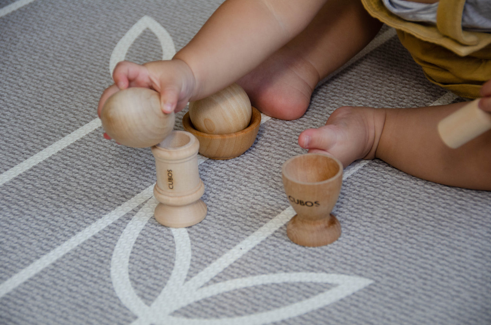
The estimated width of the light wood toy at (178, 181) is 36 mm.
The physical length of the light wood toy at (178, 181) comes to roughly 74 mm.
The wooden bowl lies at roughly 637 mm from the camera.
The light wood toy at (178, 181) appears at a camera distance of 574 mm.
